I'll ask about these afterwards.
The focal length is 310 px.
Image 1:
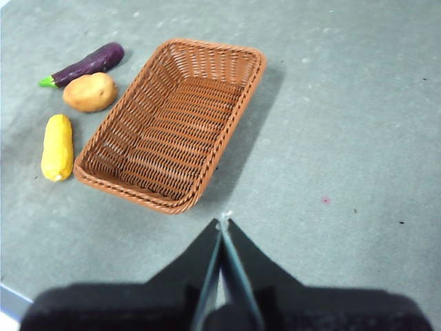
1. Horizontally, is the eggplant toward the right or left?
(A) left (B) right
A
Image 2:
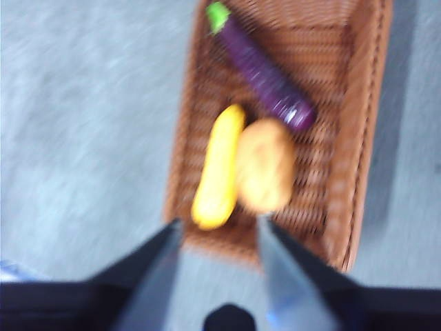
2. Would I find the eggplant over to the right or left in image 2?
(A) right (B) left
A
